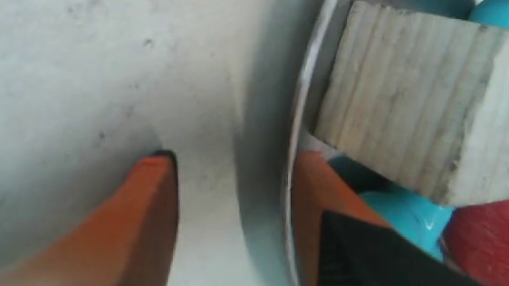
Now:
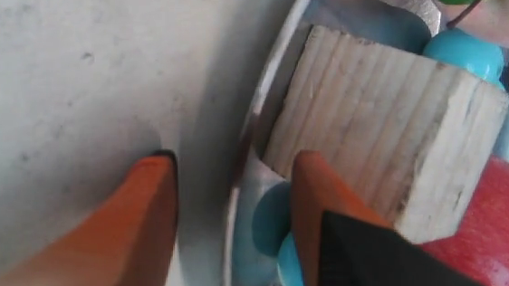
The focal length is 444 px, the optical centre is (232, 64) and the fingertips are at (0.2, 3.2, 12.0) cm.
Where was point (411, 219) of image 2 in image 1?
[465, 179]
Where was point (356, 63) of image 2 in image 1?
[399, 33]
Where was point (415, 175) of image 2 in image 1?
[465, 136]
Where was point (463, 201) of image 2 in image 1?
out of view
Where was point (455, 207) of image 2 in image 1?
out of view
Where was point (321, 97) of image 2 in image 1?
[367, 69]
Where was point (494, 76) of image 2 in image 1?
out of view
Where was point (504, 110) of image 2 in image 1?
out of view
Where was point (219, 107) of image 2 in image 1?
[268, 85]
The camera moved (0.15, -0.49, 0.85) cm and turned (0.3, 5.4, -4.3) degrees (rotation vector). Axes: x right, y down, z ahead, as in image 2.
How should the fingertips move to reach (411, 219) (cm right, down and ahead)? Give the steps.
Match in image 1: (465, 179)
Lens distortion: small
Without the rotation = (465, 179) rotated by (-0.3, -5.4, 4.3) degrees = (406, 192)
Disparity in y = 192 - 219 = -27 px
Pixels from centre = 192 - 64 = 128 px
Depth = (focal length * move down - pixels from centre * move ahead) / disparity = (444 * (-0.49) - 128 * 0.85) / (-27) = (-217.56 - 108.8) / (-27) = -326.36 / (-27) = 12.1 cm
Right of the camera = (x - centre x) * depth / focal length = (411 - 232) * 12.1 / 444 = 4.9 cm
Down from the camera = (y - centre y) * depth / focal length = (219 - 64) * 12.1 / 444 = 4.2 cm
From the fingertips = (right, down, depth) - fingertips = (4.9, 4.2, 12.1) - (0.2, 3.2, 12.0) = (4.7, 1.0, 0.1) cm
Between the fingers? maybe
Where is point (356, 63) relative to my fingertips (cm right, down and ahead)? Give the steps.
Match in image 1: (399, 33)
Lens distortion: small
Without the rotation = (399, 33) rotated by (-0.3, -5.4, 4.3) degrees = (354, 47)
Disparity in y = 47 - 63 = -16 px
Pixels from centre = 47 - 64 = -17 px
Depth = (focal length * move down - pixels from centre * move ahead) / disparity = (444 * (-0.49) - (-17) * 0.85) / (-16) = (-217.56 - (-14.45)) / (-16) = -203.11 / (-16) = 12.7 cm
Right of the camera = (x - centre x) * depth / focal length = (356 - 232) * 12.7 / 444 = 3.5 cm
Down from the camera = (y - centre y) * depth / focal length = (63 - 64) * 12.7 / 444 = 0.0 cm
From the fingertips = (right, down, depth) - fingertips = (3.5, 0.0, 12.7) - (0.2, 3.2, 12.0) = (3.3, -3.2, 0.7) cm
Between the fingers? no
